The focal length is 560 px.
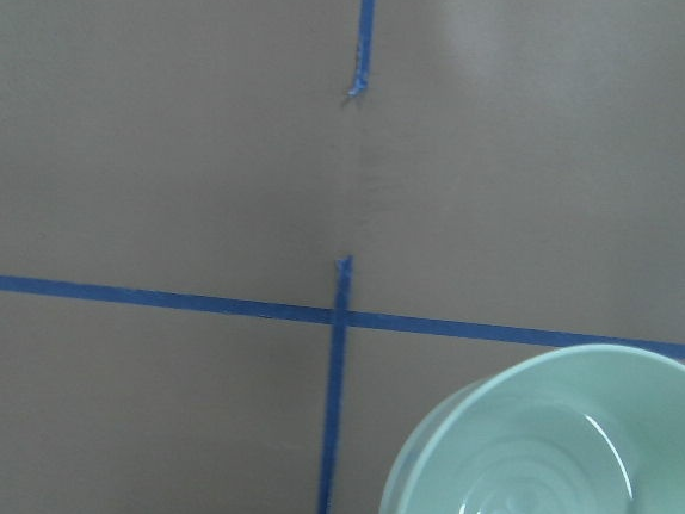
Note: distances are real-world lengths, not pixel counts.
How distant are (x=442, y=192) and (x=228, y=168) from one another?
0.144 meters

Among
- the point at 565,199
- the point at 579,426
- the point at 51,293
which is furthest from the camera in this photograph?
the point at 565,199

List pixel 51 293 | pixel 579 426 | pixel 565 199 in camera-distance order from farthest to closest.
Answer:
1. pixel 565 199
2. pixel 51 293
3. pixel 579 426

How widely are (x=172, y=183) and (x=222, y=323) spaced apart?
0.327ft

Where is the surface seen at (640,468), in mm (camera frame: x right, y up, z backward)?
(113, -80, -209)

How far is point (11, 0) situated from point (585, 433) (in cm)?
44.7

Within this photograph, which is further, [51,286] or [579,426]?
[51,286]

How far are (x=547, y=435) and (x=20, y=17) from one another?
1.386 feet

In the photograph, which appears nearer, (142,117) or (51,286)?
(51,286)

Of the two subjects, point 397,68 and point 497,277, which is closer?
point 497,277

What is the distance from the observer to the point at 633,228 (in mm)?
375

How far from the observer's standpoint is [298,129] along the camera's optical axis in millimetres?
379

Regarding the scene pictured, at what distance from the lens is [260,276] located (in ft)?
1.174

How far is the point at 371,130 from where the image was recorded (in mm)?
381

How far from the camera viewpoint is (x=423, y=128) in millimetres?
382

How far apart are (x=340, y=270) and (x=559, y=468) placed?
184mm

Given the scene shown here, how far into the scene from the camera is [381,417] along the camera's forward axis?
1.125ft

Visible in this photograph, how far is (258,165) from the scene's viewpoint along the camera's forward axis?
37.3 centimetres

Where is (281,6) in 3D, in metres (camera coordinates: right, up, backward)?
(-0.044, 0.179, -0.398)

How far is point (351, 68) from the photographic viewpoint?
39.0cm

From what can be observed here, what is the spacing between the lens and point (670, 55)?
1.309 feet

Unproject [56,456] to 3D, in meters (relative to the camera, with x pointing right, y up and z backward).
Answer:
(-0.171, -0.119, -0.330)

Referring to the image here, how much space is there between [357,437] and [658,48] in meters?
0.346
